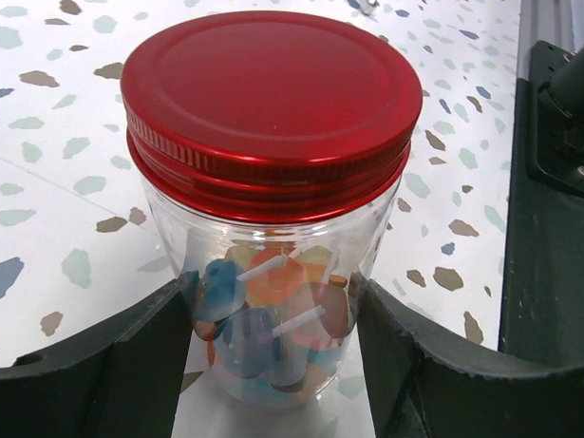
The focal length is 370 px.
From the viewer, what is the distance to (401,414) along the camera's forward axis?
8.5 cm

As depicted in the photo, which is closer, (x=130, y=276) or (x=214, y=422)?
(x=214, y=422)

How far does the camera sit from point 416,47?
1.093 ft

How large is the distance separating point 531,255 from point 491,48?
0.782ft

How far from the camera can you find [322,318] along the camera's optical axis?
10.0 centimetres

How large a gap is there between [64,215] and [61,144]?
45 mm

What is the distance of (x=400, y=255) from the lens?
21.4 centimetres

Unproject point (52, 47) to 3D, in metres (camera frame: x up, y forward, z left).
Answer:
(0.107, 0.233, 0.150)

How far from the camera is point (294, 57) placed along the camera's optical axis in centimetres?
8.1

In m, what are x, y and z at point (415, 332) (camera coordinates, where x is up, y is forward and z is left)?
(-0.027, 0.088, -0.030)

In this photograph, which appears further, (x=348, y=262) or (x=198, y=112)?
(x=348, y=262)

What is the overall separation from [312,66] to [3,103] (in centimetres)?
20.8

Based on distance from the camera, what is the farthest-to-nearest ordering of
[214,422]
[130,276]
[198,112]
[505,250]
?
[505,250], [130,276], [214,422], [198,112]

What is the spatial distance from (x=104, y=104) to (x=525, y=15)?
0.467 metres

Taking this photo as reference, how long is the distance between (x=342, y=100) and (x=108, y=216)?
15.4 cm

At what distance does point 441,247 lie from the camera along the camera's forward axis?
22.4 cm

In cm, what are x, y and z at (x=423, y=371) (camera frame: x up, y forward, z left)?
(-2.9, 7.0, -2.5)

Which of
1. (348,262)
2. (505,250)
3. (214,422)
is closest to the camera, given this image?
(348,262)

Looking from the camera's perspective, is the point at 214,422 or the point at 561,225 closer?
the point at 214,422

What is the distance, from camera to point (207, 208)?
0.067 metres

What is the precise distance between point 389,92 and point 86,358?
7.9 cm

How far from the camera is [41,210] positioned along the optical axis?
7.03 inches

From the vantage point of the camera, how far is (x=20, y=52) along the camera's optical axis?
22.5 centimetres
